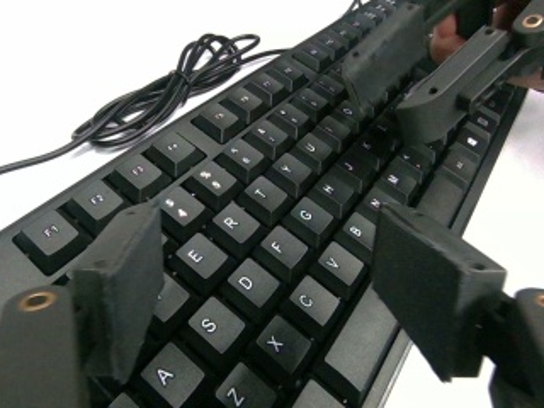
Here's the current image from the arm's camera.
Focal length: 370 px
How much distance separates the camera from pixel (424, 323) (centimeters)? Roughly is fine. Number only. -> 8
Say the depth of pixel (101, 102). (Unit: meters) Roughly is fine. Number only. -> 0.18
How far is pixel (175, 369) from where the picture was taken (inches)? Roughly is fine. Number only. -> 4
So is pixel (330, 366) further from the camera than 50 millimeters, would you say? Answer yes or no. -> yes
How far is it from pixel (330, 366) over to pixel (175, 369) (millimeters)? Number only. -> 46
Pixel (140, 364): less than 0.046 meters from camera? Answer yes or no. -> no
